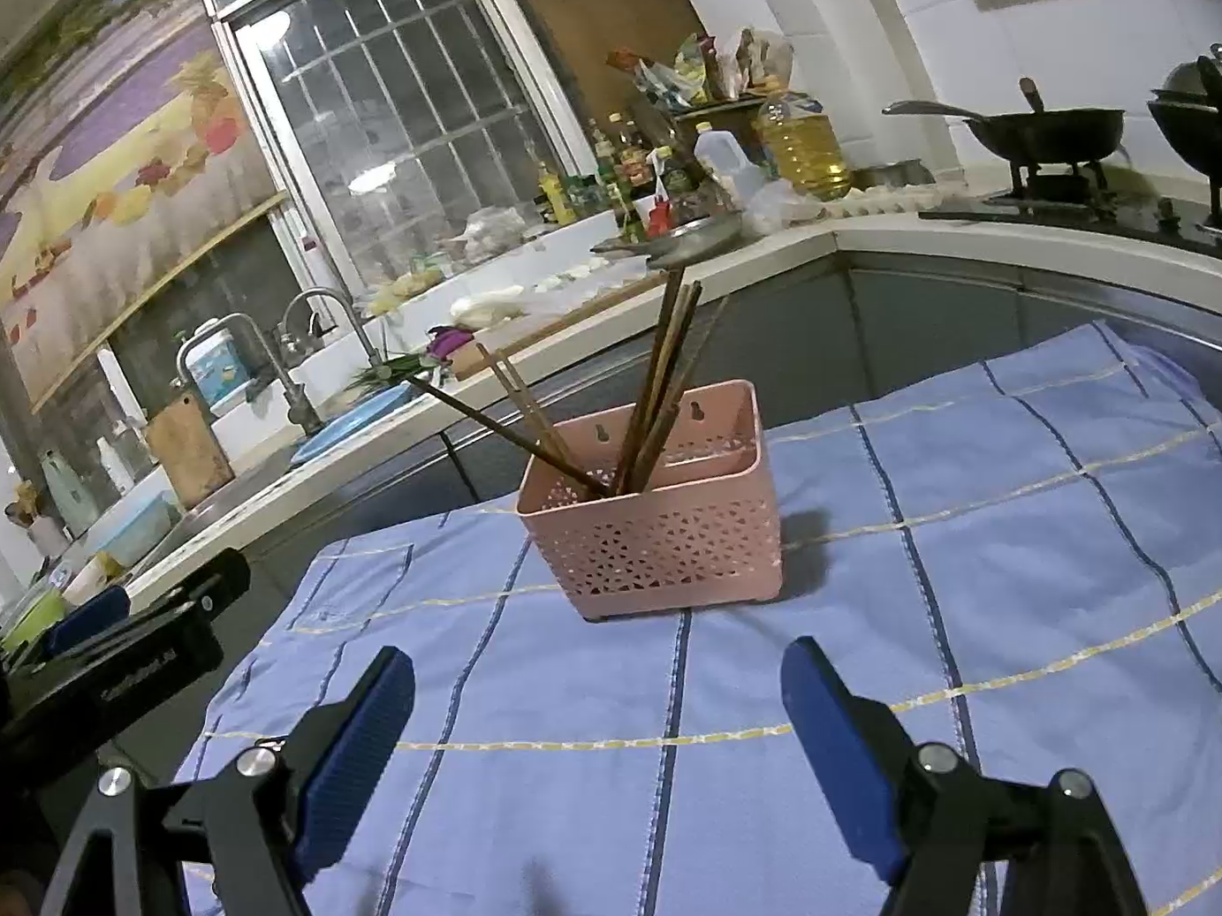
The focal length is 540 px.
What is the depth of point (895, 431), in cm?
43.6
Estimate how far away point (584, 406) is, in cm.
81.0
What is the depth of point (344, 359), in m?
1.16
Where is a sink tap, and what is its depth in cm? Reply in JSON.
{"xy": [299, 410], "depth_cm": 102.6}
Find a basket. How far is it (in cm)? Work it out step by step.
Pixel: (692, 541)
Endpoints: (529, 533), (772, 485)
Span in pixels = √((772 - 529)² + (533 - 485)²) = 248 px
Actual span ≈ 15.7 cm
Distance from the camera = focal length · actual span / span in pixels = 540 · 15.7 / 248 = 34.2 cm
